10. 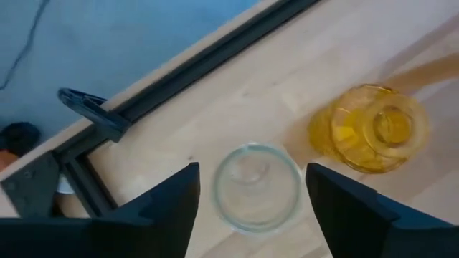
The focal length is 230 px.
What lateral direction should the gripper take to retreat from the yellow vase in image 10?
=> left
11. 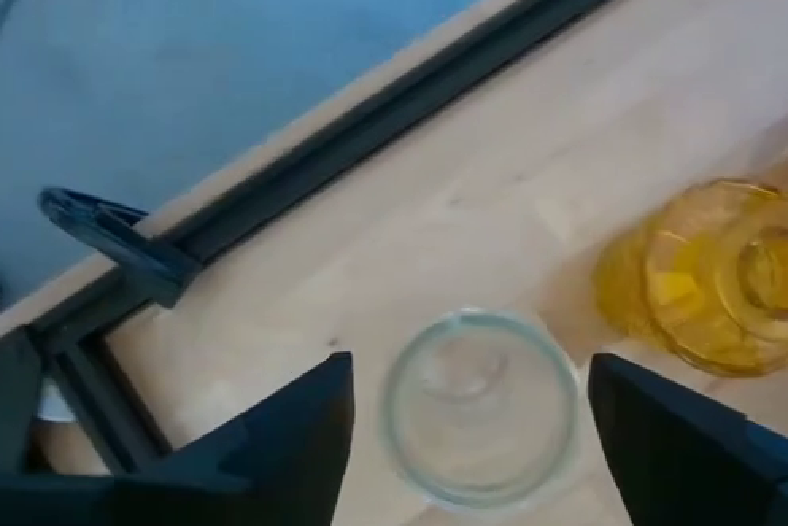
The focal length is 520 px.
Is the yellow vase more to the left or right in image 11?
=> right
